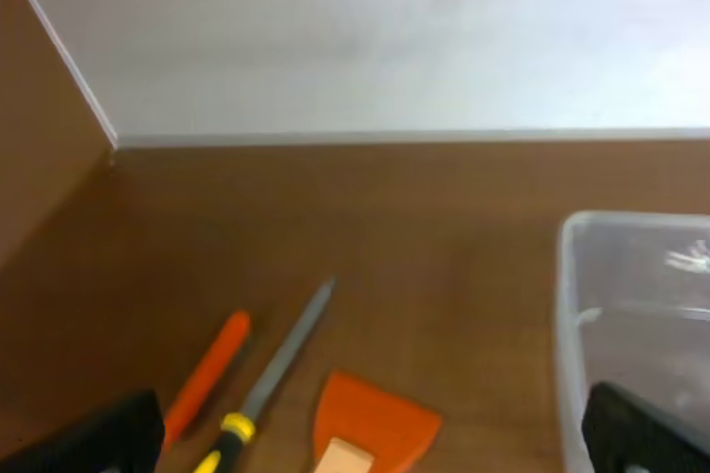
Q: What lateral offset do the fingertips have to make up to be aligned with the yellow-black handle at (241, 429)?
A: Left: 10.4 centimeters
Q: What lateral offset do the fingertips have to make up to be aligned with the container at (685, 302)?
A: Right: 25.9 centimeters
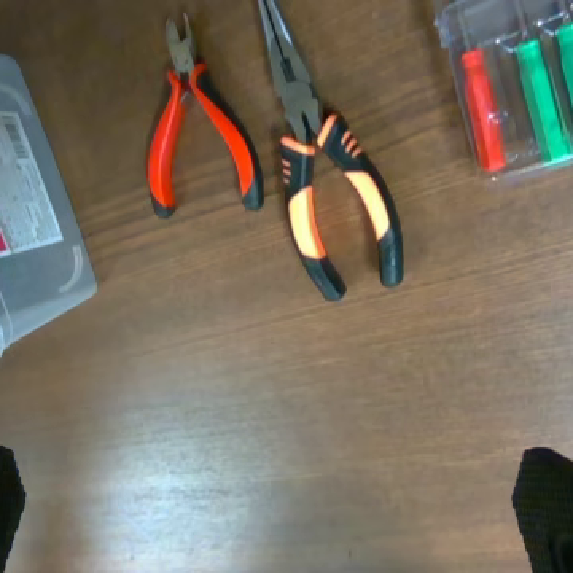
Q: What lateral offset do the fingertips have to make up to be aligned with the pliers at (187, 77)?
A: Left: 4.5 centimeters
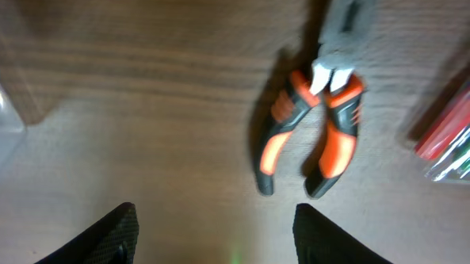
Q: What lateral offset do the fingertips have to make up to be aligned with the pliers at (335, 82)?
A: Right: 5.6 centimeters
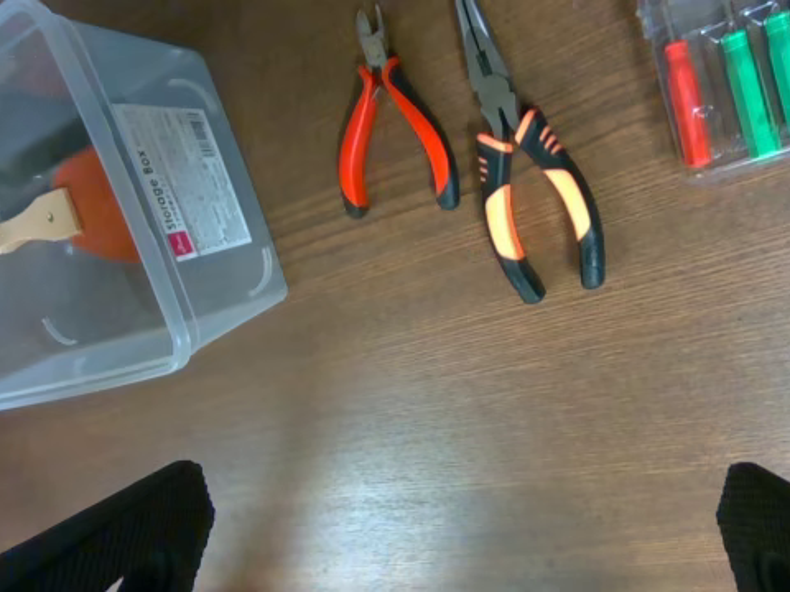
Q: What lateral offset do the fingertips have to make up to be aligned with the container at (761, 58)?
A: Right: 12.1 centimeters
